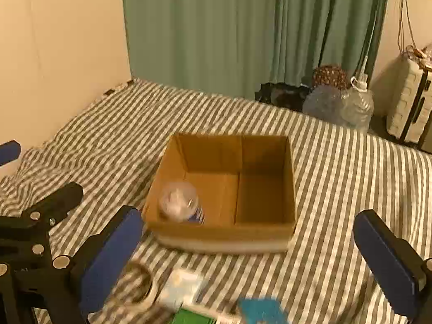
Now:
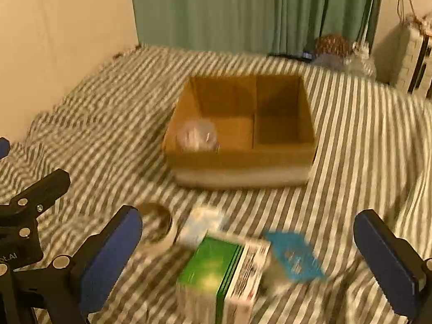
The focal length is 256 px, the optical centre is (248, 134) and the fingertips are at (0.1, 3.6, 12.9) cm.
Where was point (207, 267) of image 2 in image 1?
out of view
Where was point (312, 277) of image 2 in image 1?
out of view
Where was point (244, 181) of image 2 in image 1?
[224, 248]
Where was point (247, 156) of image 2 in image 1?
[225, 231]
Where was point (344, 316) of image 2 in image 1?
out of view
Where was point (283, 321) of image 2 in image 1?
out of view
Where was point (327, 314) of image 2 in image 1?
out of view
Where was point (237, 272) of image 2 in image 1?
out of view
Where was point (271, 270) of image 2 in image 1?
out of view
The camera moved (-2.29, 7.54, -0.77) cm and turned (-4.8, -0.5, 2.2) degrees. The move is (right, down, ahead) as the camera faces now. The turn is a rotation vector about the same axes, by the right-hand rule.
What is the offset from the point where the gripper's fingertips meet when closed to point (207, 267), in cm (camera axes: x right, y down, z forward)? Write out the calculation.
Match in image 1: out of view, so can't triangulate
Depth ≈ 23.0 cm
Right of the camera ≈ -4.1 cm
Down from the camera ≈ 13.4 cm
From the fingertips = (right, down, depth) - fingertips = (-4.1, 13.4, 23.0) - (0.1, 3.6, 12.9) = (-4.2, 9.8, 10.1) cm
Between the fingers? no
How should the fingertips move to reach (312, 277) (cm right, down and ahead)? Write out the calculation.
Match in image 1: out of view, so can't triangulate
Depth ≈ 27.4 cm
Right of the camera ≈ 7.9 cm
Down from the camera ≈ 17.7 cm
From the fingertips = (right, down, depth) - fingertips = (7.9, 17.7, 27.4) - (0.1, 3.6, 12.9) = (7.8, 14.1, 14.5) cm
Between the fingers? no
